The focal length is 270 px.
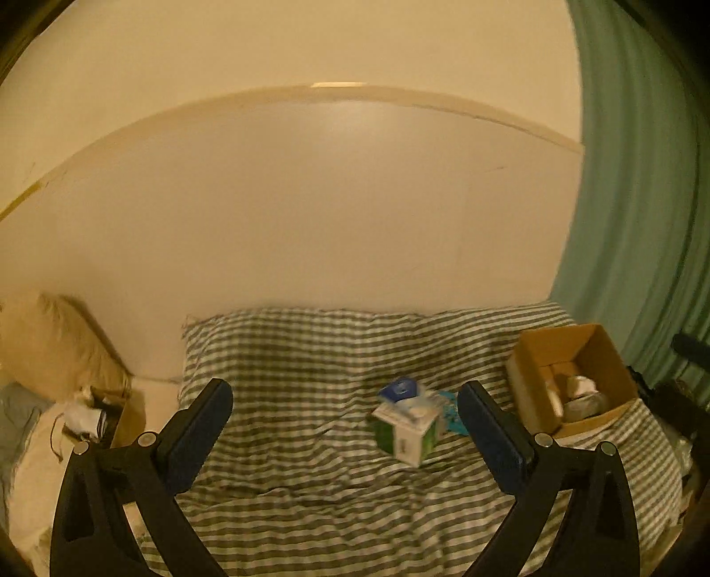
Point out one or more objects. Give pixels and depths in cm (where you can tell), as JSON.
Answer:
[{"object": "green curtain", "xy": [644, 199]}, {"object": "flat blue packet", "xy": [453, 415]}, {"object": "beige pillow", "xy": [53, 350]}, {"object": "open cardboard box", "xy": [572, 377], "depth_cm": 38.1}, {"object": "striped bed cover", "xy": [310, 364], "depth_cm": 42.4}]

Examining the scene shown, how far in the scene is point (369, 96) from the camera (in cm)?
31.5

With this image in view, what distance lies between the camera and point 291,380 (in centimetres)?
40.6

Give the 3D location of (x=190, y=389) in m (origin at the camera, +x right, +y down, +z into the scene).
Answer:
(-0.242, 0.134, 0.364)

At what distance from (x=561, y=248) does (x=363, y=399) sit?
565 mm

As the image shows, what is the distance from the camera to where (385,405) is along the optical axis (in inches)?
13.11

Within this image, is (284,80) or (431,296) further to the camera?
(431,296)

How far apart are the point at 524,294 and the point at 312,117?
1.885 feet

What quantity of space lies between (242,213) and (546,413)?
53.5cm

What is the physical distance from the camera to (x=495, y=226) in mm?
450

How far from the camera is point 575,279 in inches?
24.77

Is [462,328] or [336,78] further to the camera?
[462,328]

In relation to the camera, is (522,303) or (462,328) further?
(522,303)

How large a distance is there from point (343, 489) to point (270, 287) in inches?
13.72

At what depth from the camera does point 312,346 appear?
17.32 inches

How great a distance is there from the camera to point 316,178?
0.381 m

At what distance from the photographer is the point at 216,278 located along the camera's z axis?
0.452 m

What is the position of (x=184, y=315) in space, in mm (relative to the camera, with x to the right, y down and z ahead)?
(-326, 25, 486)
